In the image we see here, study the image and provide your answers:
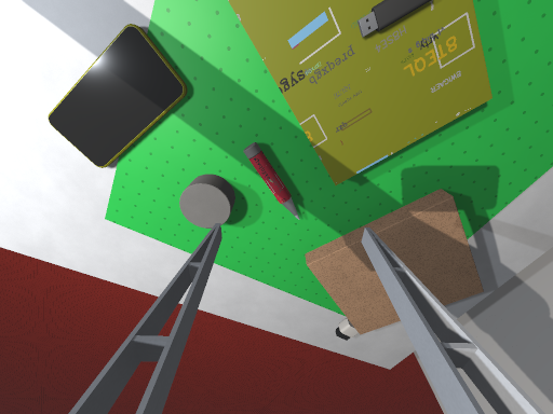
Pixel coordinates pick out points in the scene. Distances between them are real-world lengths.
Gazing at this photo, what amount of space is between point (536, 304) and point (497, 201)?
27.6cm

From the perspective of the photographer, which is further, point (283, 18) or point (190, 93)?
point (190, 93)

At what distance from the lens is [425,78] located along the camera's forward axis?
0.203m

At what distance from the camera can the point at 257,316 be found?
401mm

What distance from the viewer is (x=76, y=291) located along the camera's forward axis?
55.78 inches

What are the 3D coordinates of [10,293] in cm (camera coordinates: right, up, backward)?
(-165.9, -54.2, -143.3)

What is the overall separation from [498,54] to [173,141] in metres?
0.335

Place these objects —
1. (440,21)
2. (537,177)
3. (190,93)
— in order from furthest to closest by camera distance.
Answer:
1. (537,177)
2. (190,93)
3. (440,21)

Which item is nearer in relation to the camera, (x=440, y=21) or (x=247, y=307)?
(x=440, y=21)

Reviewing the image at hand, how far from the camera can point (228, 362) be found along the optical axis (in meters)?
1.763

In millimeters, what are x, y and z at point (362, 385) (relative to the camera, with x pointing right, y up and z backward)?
(707, -1472, -1894)

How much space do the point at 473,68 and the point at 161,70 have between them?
0.281 metres

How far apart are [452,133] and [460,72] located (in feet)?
0.225

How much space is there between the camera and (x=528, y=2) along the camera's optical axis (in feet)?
0.652

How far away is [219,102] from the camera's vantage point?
23.9 centimetres

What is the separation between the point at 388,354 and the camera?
1.473 ft

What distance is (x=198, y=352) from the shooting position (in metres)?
1.701
